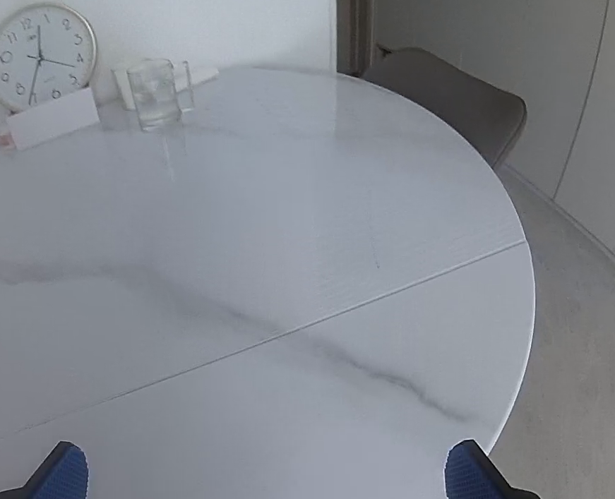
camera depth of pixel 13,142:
77.6 cm.
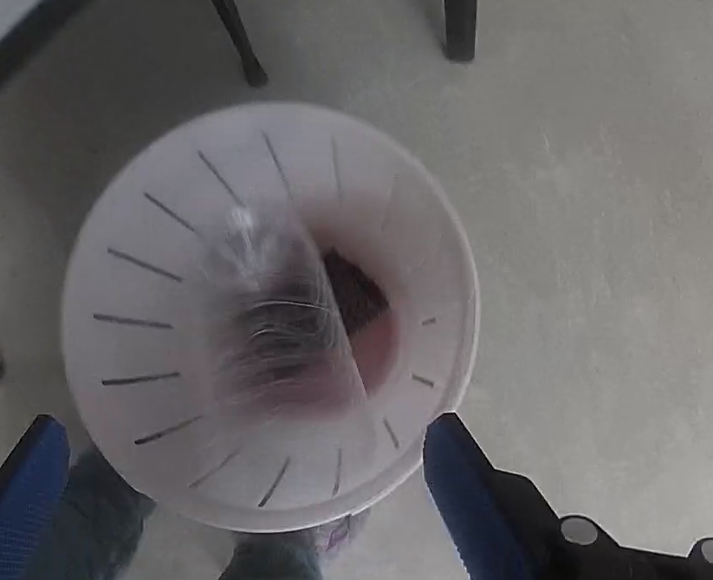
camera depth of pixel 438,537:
74.9 cm.
